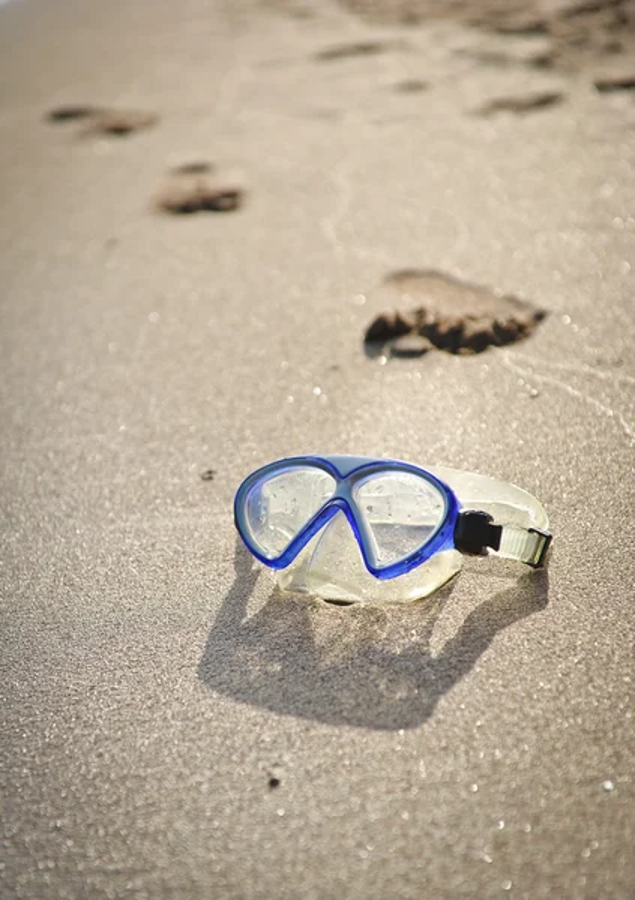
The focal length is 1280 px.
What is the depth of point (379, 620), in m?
0.879
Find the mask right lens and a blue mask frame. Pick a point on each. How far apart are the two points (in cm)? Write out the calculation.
Mask right lens: at (400, 513), depth: about 89.4 cm
Blue mask frame: at (352, 510), depth: about 87.1 cm
Offset in the image plane: about 3.4 cm
Depth offset = 89.4 - 87.1 = 2.3 cm
Distance = sqrt(offset in the image plane^2 + depth offset^2) = sqrt(3.4^2 + 2.3^2) = 4.1 cm
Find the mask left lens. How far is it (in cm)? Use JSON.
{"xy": [285, 506], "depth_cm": 91.1}
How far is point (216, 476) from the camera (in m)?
1.021
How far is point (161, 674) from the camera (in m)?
0.863
